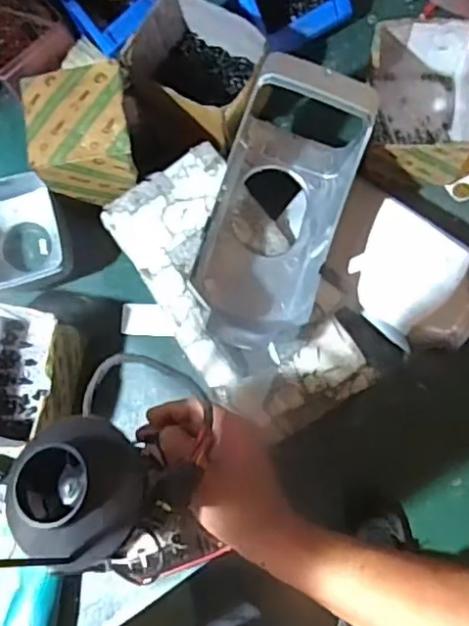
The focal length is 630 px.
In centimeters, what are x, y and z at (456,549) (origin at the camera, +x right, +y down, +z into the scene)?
(46.6, 49.5, 131.1)

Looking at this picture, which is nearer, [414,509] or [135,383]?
[135,383]

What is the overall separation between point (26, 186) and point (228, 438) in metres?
0.463

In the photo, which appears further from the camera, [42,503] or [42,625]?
[42,625]

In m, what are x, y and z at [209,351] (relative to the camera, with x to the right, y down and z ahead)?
(-0.026, 0.040, 0.650)

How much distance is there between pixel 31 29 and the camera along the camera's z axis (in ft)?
2.573

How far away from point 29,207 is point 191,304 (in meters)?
0.255

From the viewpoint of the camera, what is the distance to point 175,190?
0.677 meters

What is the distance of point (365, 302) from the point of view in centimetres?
65.6

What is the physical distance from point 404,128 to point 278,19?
0.199m

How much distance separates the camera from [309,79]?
586mm

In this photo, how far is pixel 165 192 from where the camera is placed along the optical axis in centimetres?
67.6

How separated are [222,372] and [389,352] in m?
0.188

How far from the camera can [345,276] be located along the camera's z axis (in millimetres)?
662

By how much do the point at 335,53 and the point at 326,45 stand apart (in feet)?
0.068

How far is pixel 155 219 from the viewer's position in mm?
673

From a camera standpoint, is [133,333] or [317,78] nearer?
[317,78]

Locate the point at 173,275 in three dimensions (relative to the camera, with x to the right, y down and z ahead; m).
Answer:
(-0.064, -0.039, 0.663)

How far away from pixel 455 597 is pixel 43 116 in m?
0.551

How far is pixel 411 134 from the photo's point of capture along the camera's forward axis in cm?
72.4

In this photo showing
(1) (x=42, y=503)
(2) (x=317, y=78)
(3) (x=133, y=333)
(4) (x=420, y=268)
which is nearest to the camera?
(1) (x=42, y=503)

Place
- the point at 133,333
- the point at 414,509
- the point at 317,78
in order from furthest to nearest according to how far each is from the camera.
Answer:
the point at 414,509, the point at 133,333, the point at 317,78

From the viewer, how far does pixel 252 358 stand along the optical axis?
696 mm
